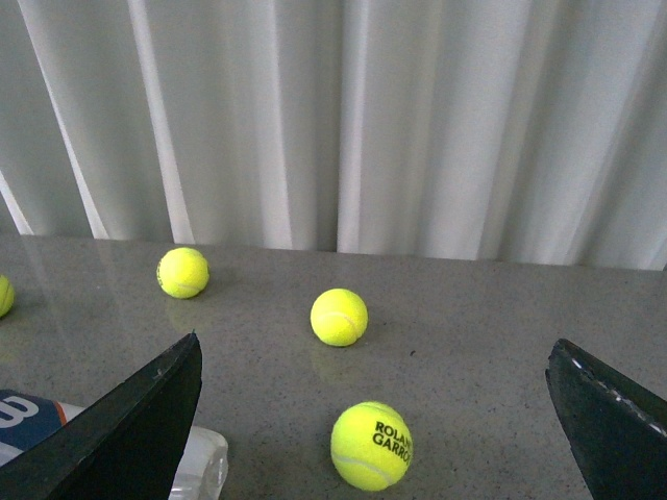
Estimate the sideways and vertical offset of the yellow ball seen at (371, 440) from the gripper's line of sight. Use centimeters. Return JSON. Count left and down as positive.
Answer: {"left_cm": -2.1, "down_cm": 21.8}
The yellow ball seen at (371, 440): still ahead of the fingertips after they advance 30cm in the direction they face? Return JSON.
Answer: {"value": false}
